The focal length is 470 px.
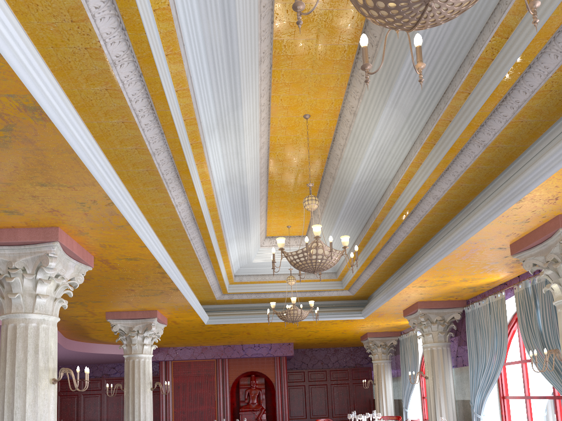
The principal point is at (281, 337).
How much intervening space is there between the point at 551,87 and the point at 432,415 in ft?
23.9

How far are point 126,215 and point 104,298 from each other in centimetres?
398

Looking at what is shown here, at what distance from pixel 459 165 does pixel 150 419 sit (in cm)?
753

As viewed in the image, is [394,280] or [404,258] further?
[394,280]

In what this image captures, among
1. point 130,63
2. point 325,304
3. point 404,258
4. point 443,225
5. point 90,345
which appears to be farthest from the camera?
point 90,345

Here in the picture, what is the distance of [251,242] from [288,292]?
7.72 ft

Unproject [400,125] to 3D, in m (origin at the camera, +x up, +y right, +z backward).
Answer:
(2.45, 1.39, -5.46)

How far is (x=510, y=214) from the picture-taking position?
16.9 ft

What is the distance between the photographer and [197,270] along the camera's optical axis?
8.88 metres

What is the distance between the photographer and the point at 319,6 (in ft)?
14.3

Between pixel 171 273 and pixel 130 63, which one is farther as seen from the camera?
pixel 171 273

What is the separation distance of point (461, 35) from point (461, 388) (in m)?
7.84

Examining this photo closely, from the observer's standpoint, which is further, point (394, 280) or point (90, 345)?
point (90, 345)

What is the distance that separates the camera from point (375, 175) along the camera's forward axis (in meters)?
6.66

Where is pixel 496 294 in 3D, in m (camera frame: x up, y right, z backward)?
(0.77, 3.94, -8.58)

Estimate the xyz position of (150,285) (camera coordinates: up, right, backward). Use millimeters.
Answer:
(827, -2118, -7638)

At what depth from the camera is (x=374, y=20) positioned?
2033mm

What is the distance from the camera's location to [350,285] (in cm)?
1110

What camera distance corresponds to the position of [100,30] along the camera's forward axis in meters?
3.11

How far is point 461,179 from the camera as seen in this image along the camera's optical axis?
217 inches

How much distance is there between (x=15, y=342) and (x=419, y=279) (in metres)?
6.08

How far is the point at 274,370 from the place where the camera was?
16.8m

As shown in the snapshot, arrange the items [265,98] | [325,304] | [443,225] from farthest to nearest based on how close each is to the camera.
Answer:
[325,304] > [443,225] > [265,98]
